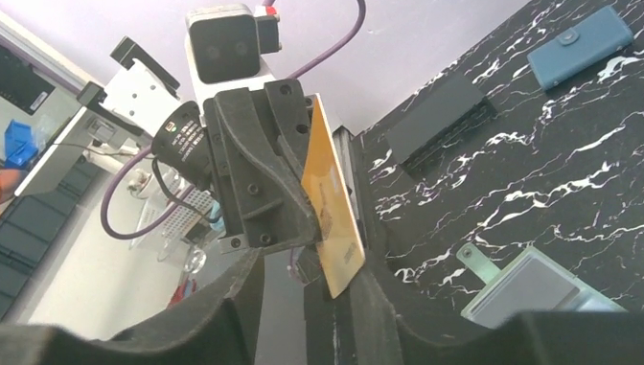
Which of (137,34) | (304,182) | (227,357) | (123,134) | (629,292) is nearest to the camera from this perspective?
(227,357)

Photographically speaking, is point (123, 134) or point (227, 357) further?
point (123, 134)

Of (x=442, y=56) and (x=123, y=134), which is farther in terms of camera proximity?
(x=123, y=134)

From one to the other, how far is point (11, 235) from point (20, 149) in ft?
2.40

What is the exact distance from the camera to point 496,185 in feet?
1.70

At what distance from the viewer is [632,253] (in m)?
0.36

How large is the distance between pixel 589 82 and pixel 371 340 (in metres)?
0.55

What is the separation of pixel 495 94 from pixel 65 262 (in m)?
2.46

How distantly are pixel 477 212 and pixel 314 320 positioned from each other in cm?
27.9

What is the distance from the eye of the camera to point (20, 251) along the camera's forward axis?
84.65 inches

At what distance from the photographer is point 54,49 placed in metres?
0.76

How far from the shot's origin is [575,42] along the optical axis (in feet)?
1.76

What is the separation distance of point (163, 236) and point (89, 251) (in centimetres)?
171.5

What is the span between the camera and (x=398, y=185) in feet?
2.17

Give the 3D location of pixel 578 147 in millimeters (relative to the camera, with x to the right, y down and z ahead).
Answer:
(286, -39, 469)

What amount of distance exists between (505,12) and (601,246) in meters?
0.52

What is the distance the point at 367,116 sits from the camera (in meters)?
0.89

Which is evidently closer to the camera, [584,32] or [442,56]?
[584,32]

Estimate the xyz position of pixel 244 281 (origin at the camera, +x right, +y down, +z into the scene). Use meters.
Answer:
(-0.020, 0.025, 0.105)

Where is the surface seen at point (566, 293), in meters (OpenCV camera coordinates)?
(0.218, 0.099, 0.368)

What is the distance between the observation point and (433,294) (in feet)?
1.60

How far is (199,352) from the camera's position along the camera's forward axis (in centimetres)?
6.1

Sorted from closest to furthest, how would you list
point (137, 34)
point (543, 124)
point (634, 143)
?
point (634, 143) < point (543, 124) < point (137, 34)
